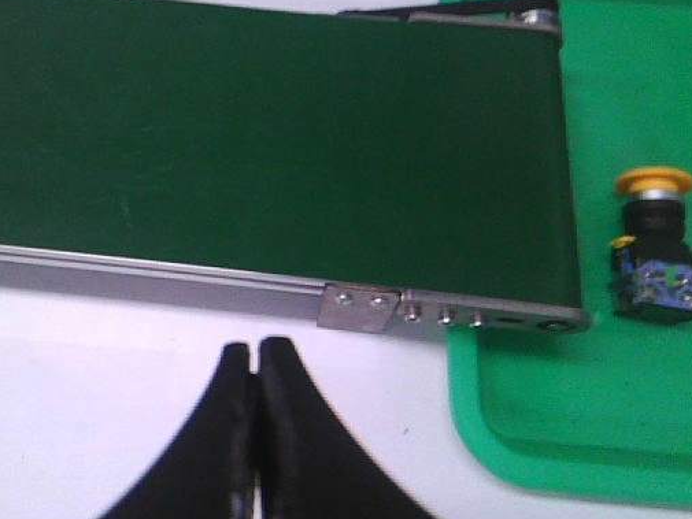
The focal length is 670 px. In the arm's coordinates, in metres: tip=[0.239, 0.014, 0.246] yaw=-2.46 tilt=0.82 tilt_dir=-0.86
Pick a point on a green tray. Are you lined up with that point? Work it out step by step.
Green tray: pixel (588, 412)
Where the gripper would land, going straight down: (287, 479)
Offset right in the image ≈ 0.148 m
Offset up in the image ≈ 0.035 m
Image right, in the arm's axes = (cos(yaw), sin(yaw)) = (cos(-2.46), sin(-2.46)) = (-0.777, -0.630)
Image up, in the arm's axes = (-sin(yaw), cos(yaw)) = (0.630, -0.777)
Move = offset right × image right + offset up × image up = 0.148 × (-0.777, -0.630) + 0.035 × (0.630, -0.777) = (-0.093, -0.120) m
Goal = tip + move = (0.239, 0.014) + (-0.093, -0.120) = (0.146, -0.106) m
Length of the move = √((-0.093)² + (-0.120)²) = 0.152 m
Lined up (within 0.02 m)? 0.152 ≥ 0.02, so no
